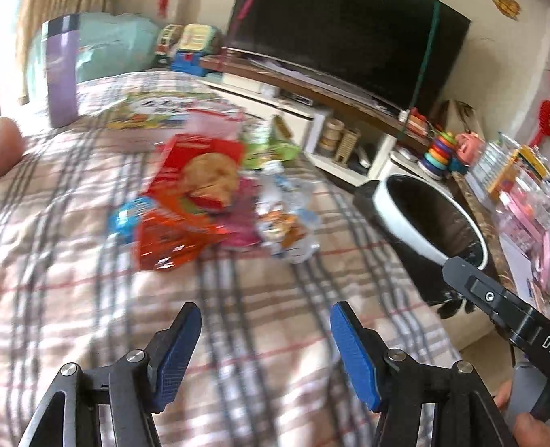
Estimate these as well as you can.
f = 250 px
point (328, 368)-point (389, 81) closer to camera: point (328, 368)
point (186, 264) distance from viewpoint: 166 millimetres
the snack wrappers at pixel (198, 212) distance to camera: 167 millimetres
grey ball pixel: grey ball not found
